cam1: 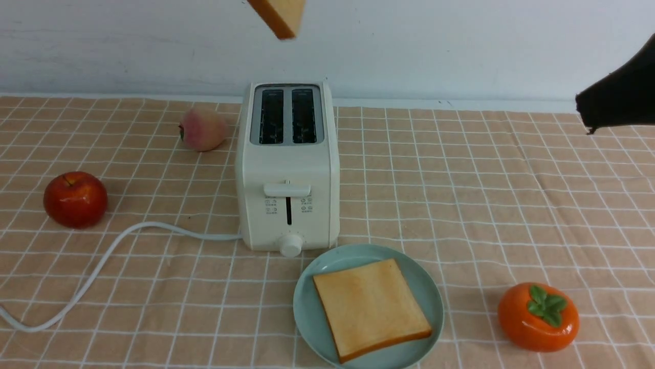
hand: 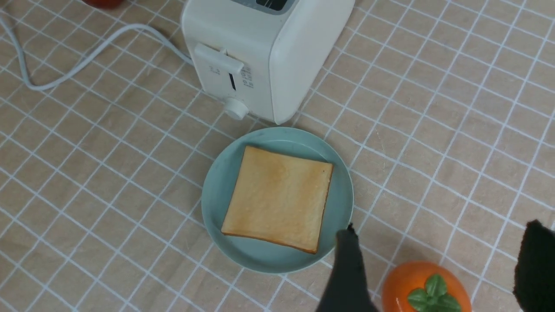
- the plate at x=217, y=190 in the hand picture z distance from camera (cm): 50.7
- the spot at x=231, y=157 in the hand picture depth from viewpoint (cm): 52.1
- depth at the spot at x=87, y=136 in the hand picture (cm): 56.6
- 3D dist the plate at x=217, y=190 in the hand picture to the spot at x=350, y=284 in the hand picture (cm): 43.2
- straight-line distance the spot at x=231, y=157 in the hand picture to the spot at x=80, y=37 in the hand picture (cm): 34.9
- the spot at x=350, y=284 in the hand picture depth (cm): 8.8
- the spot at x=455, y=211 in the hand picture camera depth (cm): 48.7
